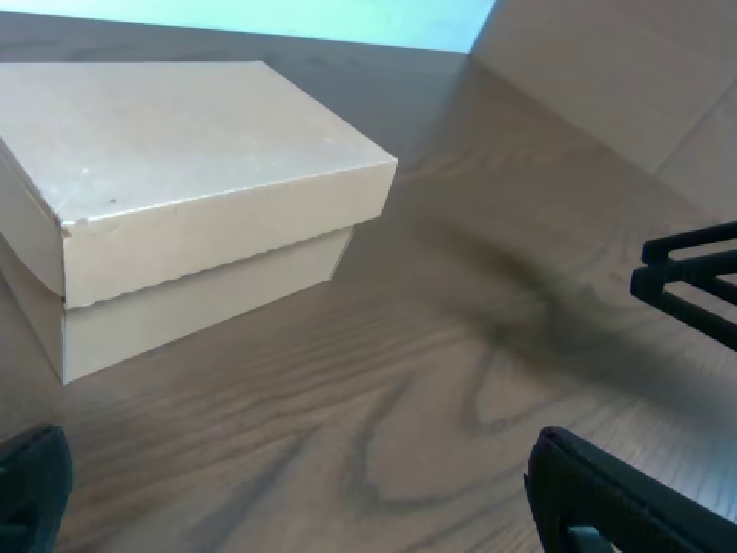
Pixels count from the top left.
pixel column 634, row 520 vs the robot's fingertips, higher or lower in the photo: lower
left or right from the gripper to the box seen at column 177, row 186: left
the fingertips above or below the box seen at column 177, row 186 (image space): below
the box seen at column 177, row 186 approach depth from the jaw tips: 13.5 centimetres
